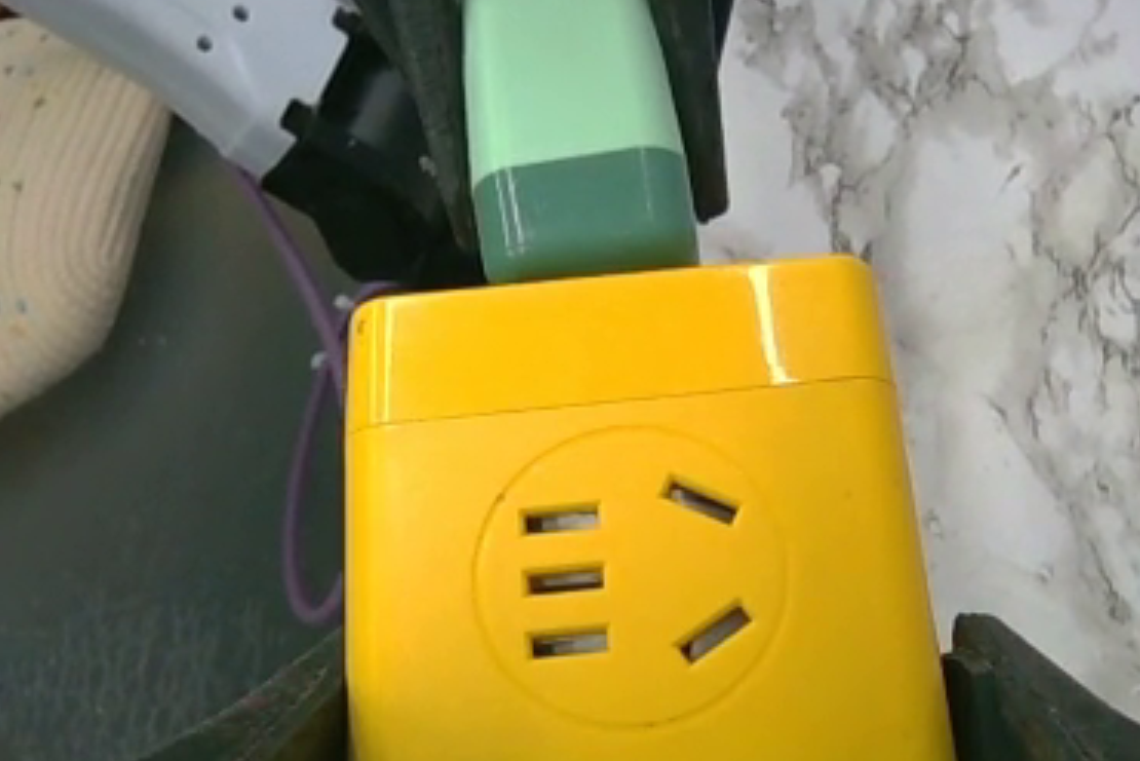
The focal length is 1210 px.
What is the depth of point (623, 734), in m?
0.113
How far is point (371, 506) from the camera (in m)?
0.121
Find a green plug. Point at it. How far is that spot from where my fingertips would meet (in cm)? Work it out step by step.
Where the fingertips would meet: pixel (692, 642), depth ≈ 14.9 cm
Green plug: pixel (577, 137), depth ≈ 14.8 cm
Ahead = object depth − fingertip depth = 14.8 − 14.9 = -0.1 cm
Right of the fingertips ≈ -1.4 cm
Down from the fingertips ≈ -6.2 cm
Straight-line distance = √(ahead² + right² + down²) = √((-0.1)² + (-1.4)² + (-6.2)²) = 6.4 cm
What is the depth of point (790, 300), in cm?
12.9
